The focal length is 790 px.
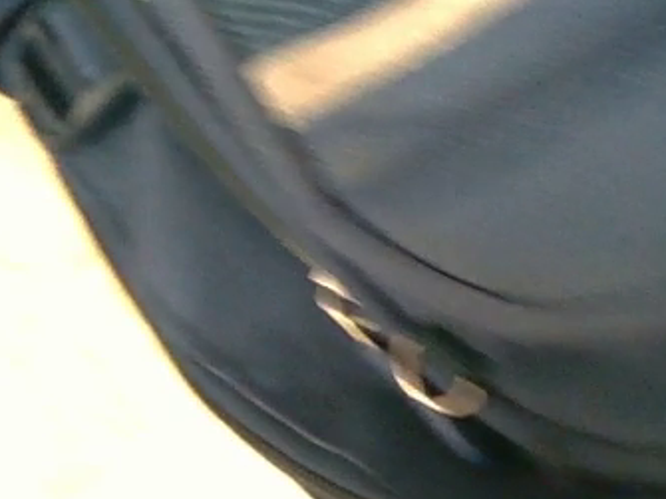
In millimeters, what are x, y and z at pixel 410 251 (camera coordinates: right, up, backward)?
(10, 0, -102)

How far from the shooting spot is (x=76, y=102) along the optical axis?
0.177m

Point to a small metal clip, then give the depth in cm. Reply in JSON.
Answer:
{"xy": [420, 384], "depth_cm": 12.0}

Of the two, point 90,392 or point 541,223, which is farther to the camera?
point 90,392

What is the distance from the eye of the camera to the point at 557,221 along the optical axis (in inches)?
3.52

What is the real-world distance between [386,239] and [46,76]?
0.115m

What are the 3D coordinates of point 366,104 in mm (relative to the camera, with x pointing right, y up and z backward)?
(4, 17, -95)

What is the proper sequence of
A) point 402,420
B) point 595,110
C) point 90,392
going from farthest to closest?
point 90,392 > point 402,420 > point 595,110

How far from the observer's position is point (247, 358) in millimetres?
145

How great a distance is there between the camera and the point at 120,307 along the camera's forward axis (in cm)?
21.2

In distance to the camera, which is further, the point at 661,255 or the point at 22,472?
the point at 22,472

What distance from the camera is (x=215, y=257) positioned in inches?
5.91

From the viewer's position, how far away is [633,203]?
8.5 cm

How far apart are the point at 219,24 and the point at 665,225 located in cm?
6.2

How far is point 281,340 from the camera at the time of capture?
0.469 feet

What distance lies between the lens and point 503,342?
4.22 inches

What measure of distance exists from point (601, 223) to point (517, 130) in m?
0.014
